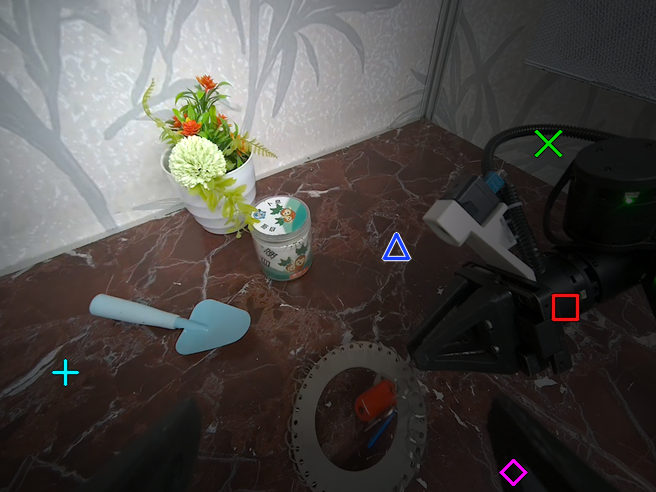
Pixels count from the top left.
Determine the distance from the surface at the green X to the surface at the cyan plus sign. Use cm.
92.4 centimetres
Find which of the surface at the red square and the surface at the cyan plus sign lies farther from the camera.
the surface at the cyan plus sign
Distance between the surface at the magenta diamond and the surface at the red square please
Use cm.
18.9 centimetres
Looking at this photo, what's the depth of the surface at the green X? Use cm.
63.6 centimetres
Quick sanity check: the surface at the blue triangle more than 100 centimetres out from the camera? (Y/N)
N
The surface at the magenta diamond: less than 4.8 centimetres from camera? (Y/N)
N
